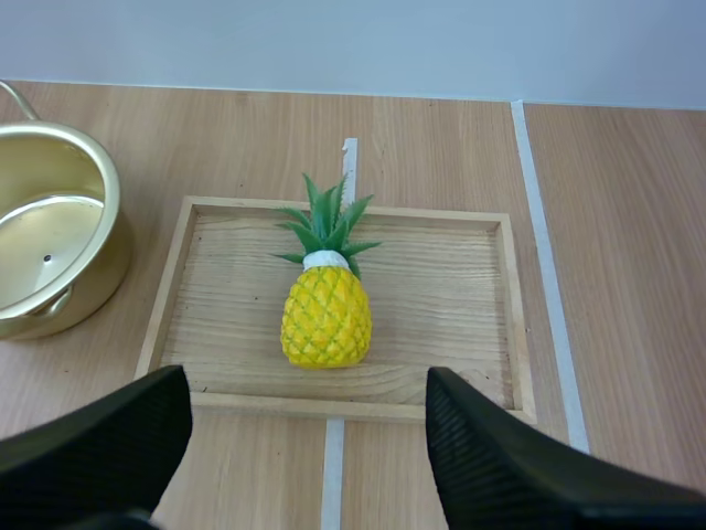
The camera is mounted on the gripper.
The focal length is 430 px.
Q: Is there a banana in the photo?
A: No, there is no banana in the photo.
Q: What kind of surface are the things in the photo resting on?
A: A wood-grain surface with pale strips
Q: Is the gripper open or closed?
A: Open
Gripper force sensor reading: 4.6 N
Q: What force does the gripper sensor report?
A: 4.6 N
Q: Would the shallow wooden tray at <447, 292> be farther from the viewpoint than the small yellow pineapple at <328, 316>? (Y/N)
A: Y
